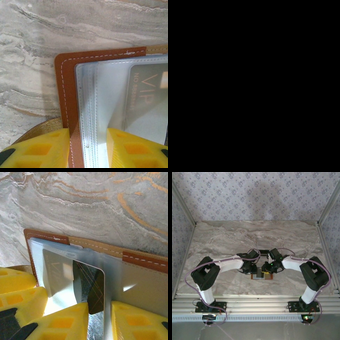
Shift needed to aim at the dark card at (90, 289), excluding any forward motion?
left by 6 millimeters, up by 14 millimeters
